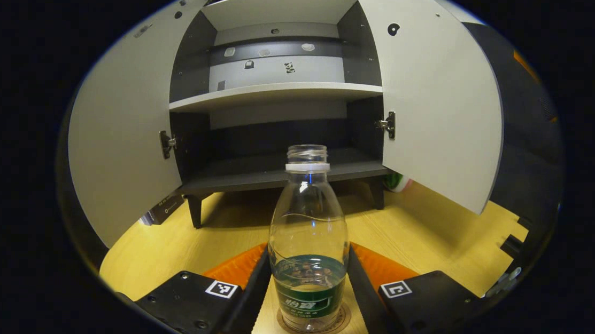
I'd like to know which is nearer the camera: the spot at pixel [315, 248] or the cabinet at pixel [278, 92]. The nearer one is the spot at pixel [315, 248].
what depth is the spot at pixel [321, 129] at It's about 537 millimetres away.
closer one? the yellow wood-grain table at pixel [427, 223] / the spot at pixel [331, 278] Pretty sure it's the spot at pixel [331, 278].
